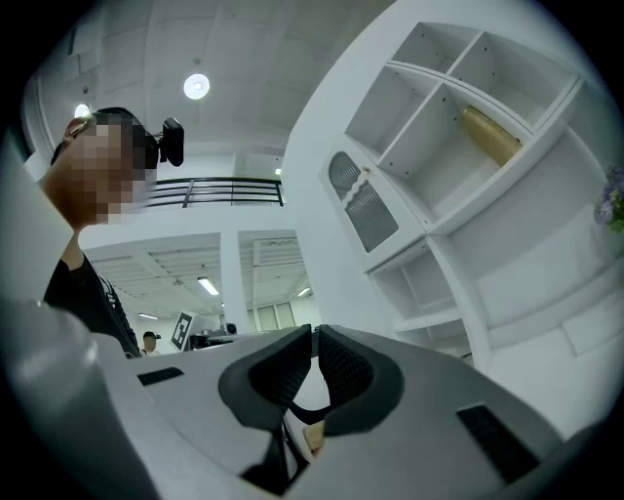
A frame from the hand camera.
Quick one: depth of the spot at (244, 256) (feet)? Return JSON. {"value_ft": 8.6}
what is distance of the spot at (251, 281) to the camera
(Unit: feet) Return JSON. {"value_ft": 12.5}
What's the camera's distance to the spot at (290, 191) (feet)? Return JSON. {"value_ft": 7.4}
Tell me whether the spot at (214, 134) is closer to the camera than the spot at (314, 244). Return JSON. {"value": false}
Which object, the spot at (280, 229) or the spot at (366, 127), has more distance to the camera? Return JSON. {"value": "spot at (280, 229)"}
